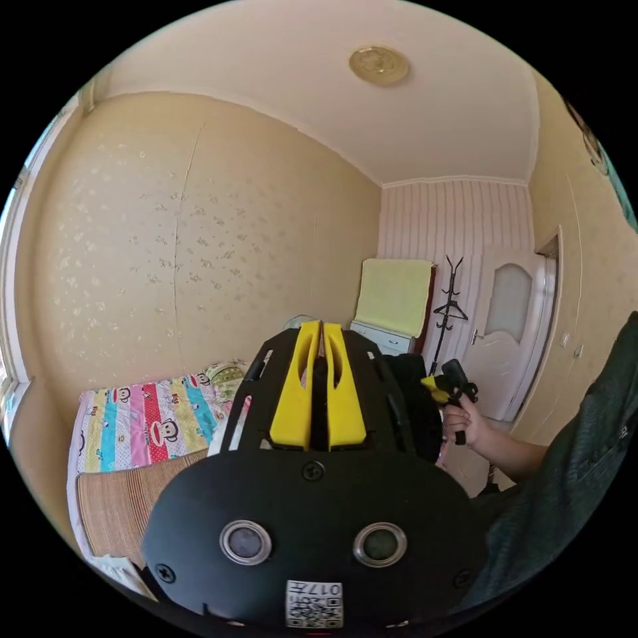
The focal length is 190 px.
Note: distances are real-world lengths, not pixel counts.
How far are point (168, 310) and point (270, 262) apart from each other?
1.012 m

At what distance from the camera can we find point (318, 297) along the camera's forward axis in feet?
7.350

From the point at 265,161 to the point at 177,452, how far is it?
2380 mm

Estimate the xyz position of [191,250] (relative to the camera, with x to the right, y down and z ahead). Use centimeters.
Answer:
(-103.5, -58.2, 117.6)

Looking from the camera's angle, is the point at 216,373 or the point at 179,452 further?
the point at 216,373

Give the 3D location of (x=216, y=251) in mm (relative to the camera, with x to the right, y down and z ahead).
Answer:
(-887, -611, 1329)

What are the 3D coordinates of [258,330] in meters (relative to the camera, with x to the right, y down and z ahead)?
(-0.632, 0.051, 1.767)

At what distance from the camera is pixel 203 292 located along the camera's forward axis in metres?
1.331

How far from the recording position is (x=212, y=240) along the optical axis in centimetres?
128.4

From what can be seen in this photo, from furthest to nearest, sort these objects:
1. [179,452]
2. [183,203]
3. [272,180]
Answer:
[272,180] → [183,203] → [179,452]

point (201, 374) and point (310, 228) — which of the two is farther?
point (310, 228)

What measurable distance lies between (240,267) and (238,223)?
39.7cm

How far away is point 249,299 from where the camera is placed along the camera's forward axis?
164.3cm

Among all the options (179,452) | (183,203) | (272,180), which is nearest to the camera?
(179,452)

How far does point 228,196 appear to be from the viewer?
125.5 cm

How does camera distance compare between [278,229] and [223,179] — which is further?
[278,229]

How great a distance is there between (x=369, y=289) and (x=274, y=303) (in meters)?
1.461

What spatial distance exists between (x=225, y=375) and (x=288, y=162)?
2193mm

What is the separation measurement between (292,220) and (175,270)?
4.011 ft

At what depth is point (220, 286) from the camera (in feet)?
4.692

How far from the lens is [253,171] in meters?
1.318

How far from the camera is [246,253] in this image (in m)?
1.527

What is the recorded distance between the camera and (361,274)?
2.738 metres
